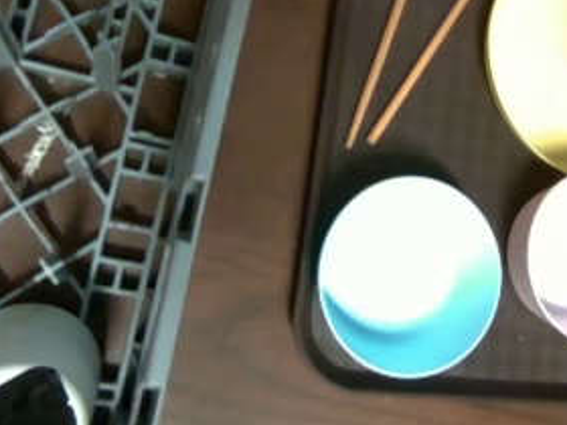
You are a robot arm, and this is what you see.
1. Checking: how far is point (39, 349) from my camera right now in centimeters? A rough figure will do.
Around 33 cm
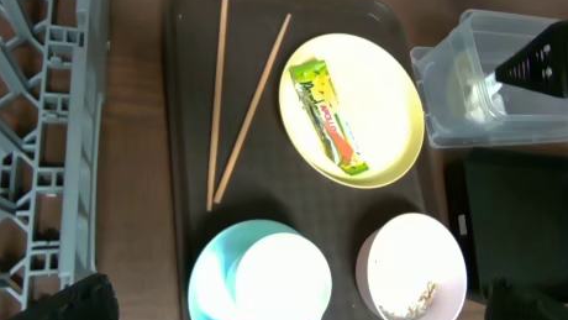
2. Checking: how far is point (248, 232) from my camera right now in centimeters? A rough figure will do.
Around 35 cm
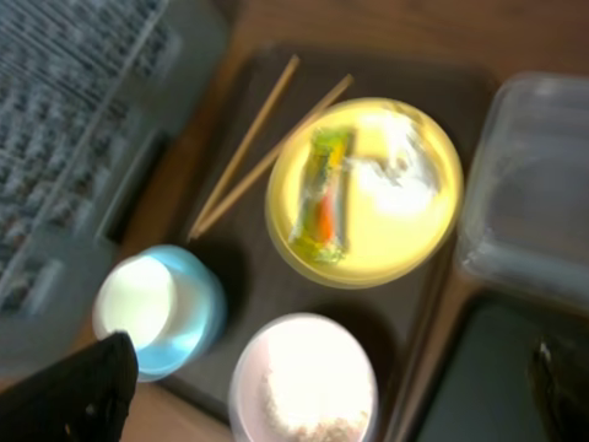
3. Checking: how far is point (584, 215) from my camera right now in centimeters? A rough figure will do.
Around 32 cm
